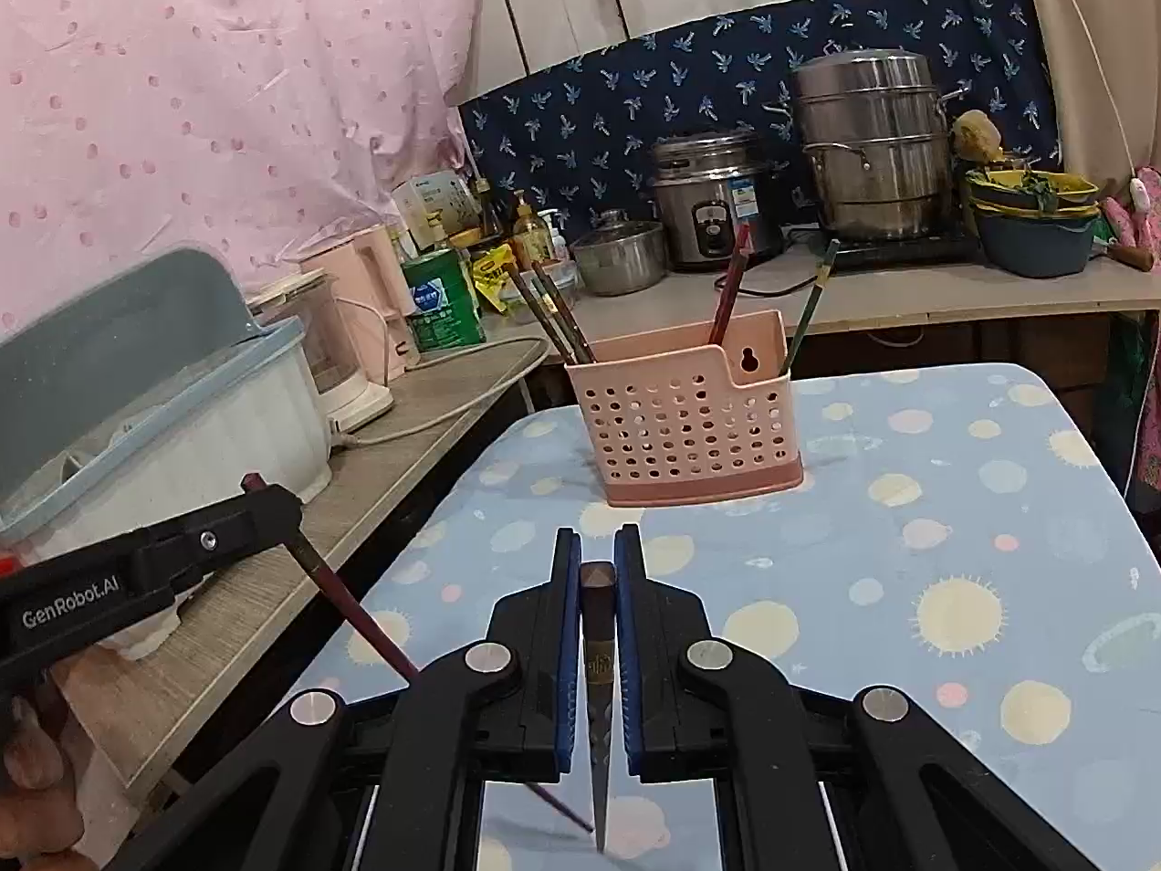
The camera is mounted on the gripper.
Question: What would you say the width of the pink perforated utensil basket at (685, 417) is?
Answer: 180 mm

Question: The blue patterned cloth at (568, 133) — depth?
Answer: 1281 mm

Question: Quick check: how far is the blue patterned cloth at (568, 133) from the pink perforated utensil basket at (685, 417)?
Answer: 1067 mm

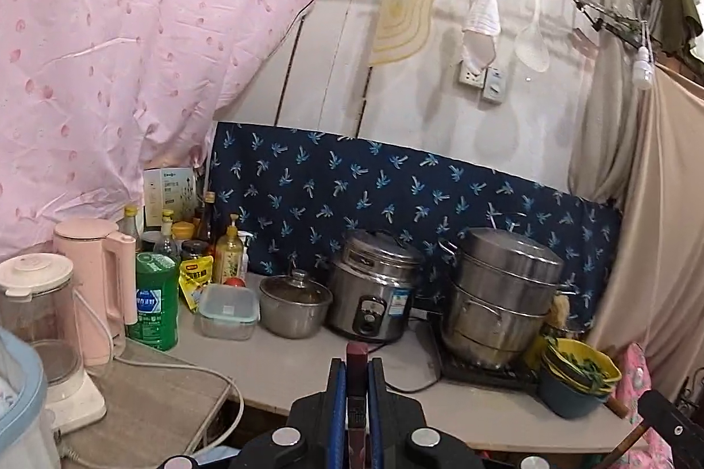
Question: What would you say the width of the small pot at (292, 303) is?
Answer: 178 mm

Question: The small pot at (292, 303) — depth?
Answer: 835 mm

Question: Quick check: how far is the small pot at (292, 303) from the rice cooker at (376, 269)?
Answer: 220 mm

